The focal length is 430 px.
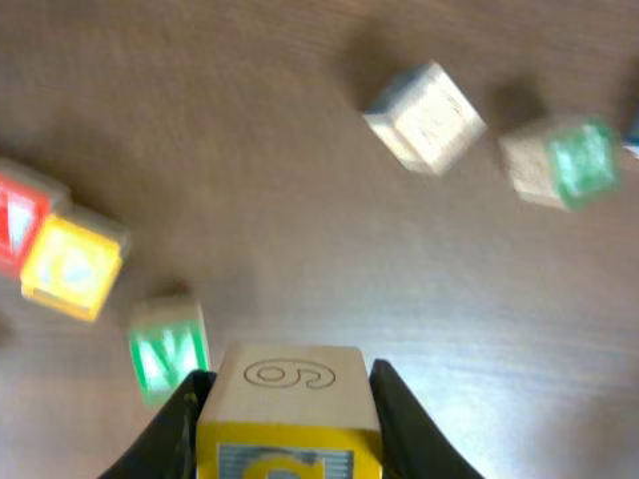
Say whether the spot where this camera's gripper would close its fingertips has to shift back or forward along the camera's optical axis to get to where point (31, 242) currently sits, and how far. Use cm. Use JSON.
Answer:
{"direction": "forward", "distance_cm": 5.8}

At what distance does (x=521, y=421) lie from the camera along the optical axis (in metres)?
0.281

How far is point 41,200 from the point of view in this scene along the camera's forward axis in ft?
0.495

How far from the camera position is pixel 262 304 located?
0.708ft

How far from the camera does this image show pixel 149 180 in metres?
0.187

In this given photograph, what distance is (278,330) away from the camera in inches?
8.73

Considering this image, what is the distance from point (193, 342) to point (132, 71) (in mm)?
118

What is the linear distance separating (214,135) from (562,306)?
0.729 ft

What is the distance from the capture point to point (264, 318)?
218 millimetres

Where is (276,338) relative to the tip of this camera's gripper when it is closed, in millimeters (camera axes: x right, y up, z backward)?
(-13, -17, -128)

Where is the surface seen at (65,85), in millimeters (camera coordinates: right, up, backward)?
(-105, 64, -170)

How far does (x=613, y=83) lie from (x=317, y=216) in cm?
17.2

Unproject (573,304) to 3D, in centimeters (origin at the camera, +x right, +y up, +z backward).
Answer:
(14.9, -3.8, -26.9)

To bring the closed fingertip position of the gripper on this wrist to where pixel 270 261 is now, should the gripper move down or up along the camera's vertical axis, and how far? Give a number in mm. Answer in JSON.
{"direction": "up", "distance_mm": 23}

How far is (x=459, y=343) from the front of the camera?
25.4cm

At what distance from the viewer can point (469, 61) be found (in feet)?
0.707

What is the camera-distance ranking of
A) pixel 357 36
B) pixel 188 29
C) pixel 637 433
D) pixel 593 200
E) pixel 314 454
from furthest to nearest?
pixel 637 433
pixel 593 200
pixel 357 36
pixel 188 29
pixel 314 454

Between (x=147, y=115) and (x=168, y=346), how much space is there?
100mm

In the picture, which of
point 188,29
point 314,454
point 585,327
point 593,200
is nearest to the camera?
point 314,454

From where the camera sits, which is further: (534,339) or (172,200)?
(534,339)

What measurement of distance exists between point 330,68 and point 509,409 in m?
0.228

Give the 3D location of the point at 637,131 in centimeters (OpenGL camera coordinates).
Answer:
(17.2, 5.9, -25.0)

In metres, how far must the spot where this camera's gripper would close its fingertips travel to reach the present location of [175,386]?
0.105

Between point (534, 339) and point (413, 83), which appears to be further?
point (534, 339)

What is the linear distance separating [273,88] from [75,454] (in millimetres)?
206

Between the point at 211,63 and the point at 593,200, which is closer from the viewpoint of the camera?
the point at 211,63

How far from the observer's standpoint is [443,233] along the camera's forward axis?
9.22 inches
